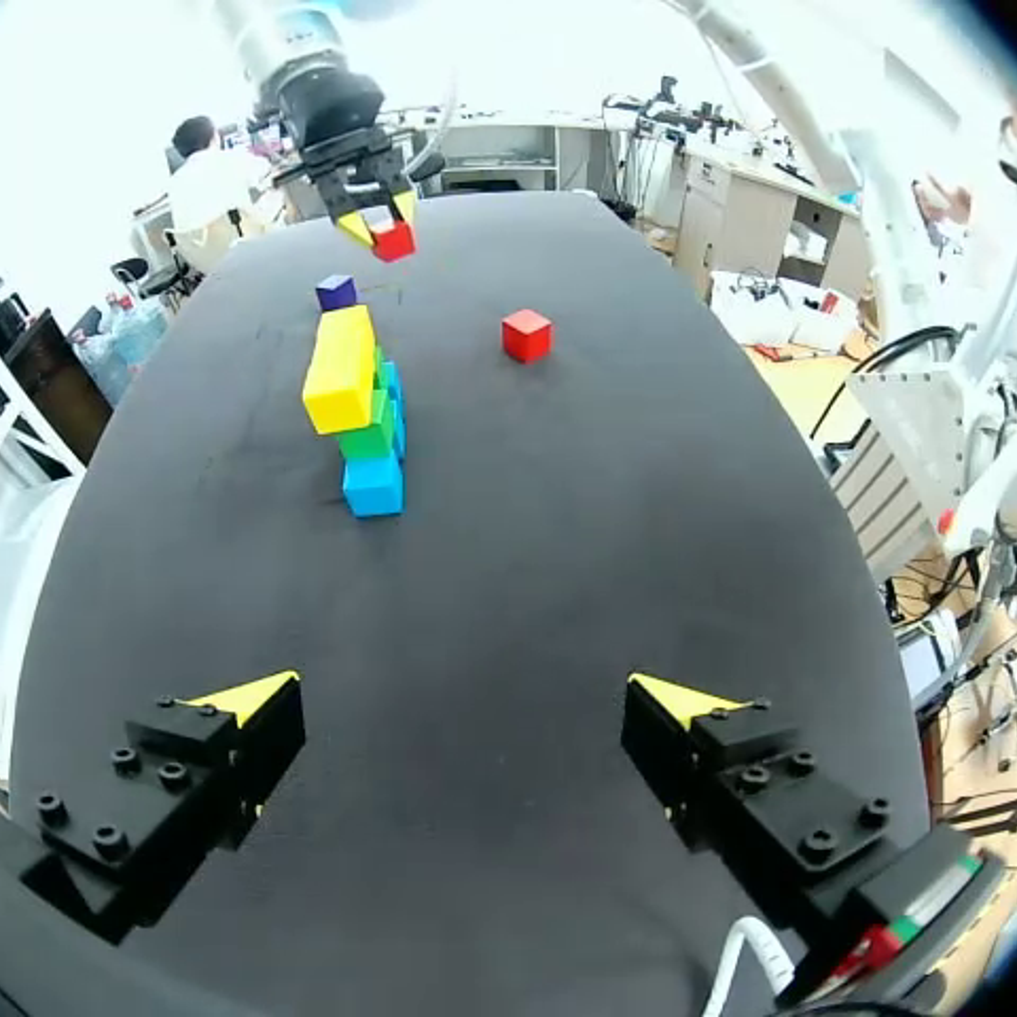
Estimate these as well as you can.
The yellow cube seen at x=340, y=380 doesn't move, so does the purple cube seen at x=335, y=291 have to travel farther from the camera or closer to the camera to get to it?
=> Closer
In the wrist camera image, does the red cube seen at x=528, y=333 need to be moved right or left to be at the yellow cube seen at x=340, y=380?
=> Left
The red cube seen at x=528, y=333 is fixed. To meet it, should the yellow cube seen at x=340, y=380 go farther from the camera or closer to the camera? Reply with one of those two words.
=> Farther
Does moving the end blue cube seen at x=371, y=482 to where the purple cube seen at x=335, y=291 is mean moving it farther from the camera or closer to the camera?
=> Farther
Tell me whether the purple cube seen at x=335, y=291 needs to go down or up in the image to reach the end blue cube seen at x=371, y=482.
=> Down
To bring the purple cube seen at x=335, y=291 to the red cube seen at x=528, y=333, is the motion to the right or to the left in the image?
=> Right
Across the image, toward the red cube seen at x=528, y=333, which way does the end blue cube seen at x=371, y=482 need to go? Left or right?
=> Right
